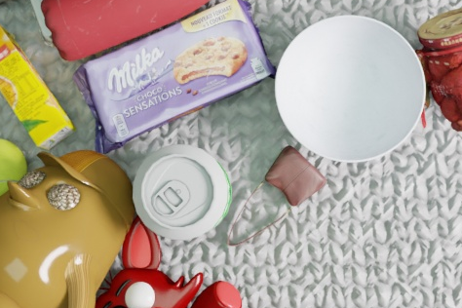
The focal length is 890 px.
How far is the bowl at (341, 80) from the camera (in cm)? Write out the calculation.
Edges: (274, 88), (425, 88)
Actual size ≈ 15.2 cm
Size in the image = 425 − 274 = 151 px
Distance from the camera = focal length × actual size / size in the image = 890 × 15.2 / 151 = 89.6 cm
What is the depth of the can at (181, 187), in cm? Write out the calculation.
Edges: (132, 192), (230, 192)
Actual size ≈ 9.6 cm
Size in the image = 230 − 132 = 98 px
Distance from the camera = focal length × actual size / size in the image = 890 × 9.6 / 98 = 87.2 cm
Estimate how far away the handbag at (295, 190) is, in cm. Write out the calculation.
Edges: (227, 244), (310, 162)
Actual size ≈ 12.0 cm
Size in the image = √((310 − 227)² + (244 − 162)²) = 117 px
Distance from the camera = focal length × actual size / size in the image = 890 × 12.0 / 117 = 91.3 cm
